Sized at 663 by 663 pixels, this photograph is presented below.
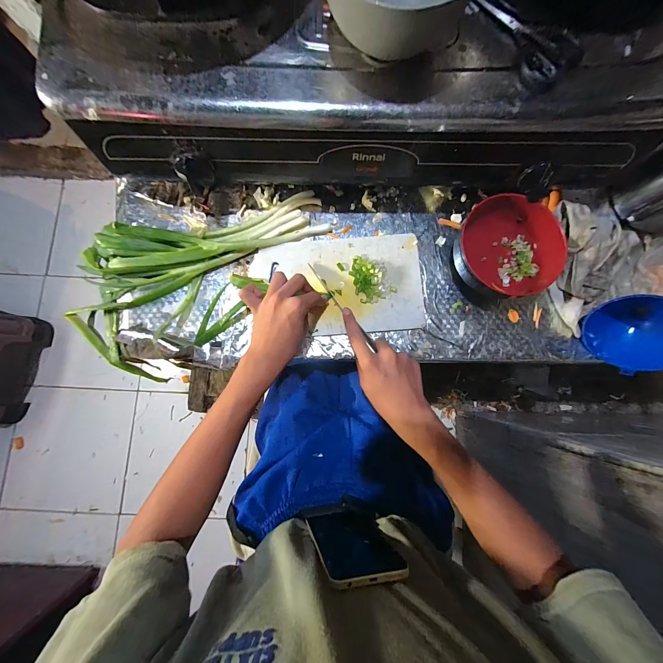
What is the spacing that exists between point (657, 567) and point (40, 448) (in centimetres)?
159.4

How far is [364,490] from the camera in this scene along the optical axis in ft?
1.425

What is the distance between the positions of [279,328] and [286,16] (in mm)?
339

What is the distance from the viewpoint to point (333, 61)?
30.7 cm

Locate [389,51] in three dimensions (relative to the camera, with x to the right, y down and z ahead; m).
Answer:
(0.060, -0.291, 0.299)

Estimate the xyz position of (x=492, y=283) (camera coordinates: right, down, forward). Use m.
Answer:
(0.245, -0.073, 0.438)

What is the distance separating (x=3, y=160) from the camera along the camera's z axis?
1133mm

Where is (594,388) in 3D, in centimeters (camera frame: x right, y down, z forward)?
(103.9, 22.6, 113.6)

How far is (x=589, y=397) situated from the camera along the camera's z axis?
1161 millimetres

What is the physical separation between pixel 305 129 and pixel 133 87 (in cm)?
17.9

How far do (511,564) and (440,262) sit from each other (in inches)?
15.11

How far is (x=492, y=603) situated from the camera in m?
0.248

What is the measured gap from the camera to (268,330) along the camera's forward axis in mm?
361

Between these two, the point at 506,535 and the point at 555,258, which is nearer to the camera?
the point at 506,535

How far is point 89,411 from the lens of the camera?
1.036m

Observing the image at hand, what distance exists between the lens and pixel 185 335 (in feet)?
1.433

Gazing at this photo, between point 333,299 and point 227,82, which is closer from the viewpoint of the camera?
point 227,82

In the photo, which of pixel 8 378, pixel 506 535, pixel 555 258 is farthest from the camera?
pixel 8 378

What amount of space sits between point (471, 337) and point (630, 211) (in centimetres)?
31.8

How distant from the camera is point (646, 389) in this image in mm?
961

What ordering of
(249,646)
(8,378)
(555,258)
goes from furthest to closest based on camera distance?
(8,378) > (555,258) > (249,646)

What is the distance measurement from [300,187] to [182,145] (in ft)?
0.572

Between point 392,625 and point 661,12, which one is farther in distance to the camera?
point 661,12
